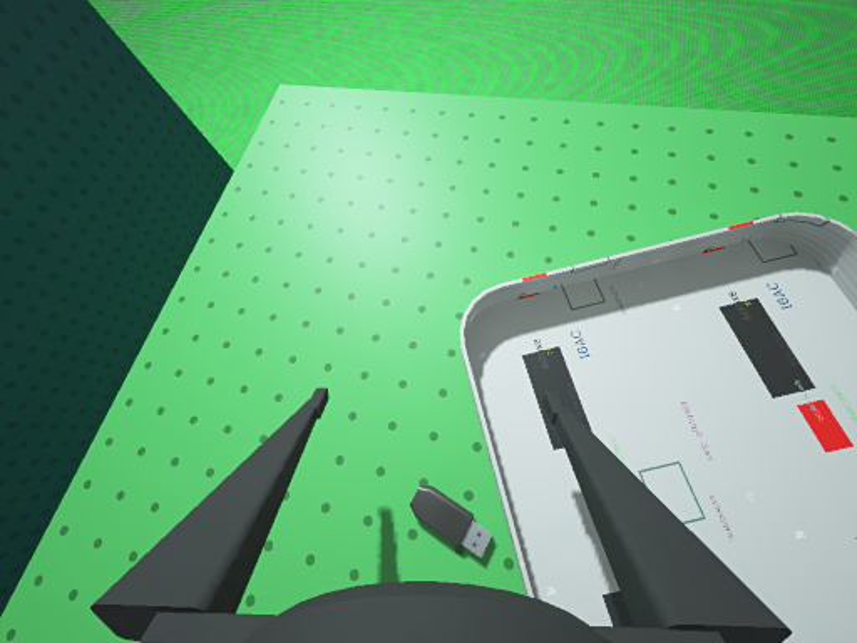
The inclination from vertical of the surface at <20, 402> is 0 degrees.
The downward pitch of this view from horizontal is 69 degrees.
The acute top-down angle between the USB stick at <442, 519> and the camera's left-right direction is 31 degrees.
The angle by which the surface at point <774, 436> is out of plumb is 90 degrees.
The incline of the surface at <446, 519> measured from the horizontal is 0 degrees.
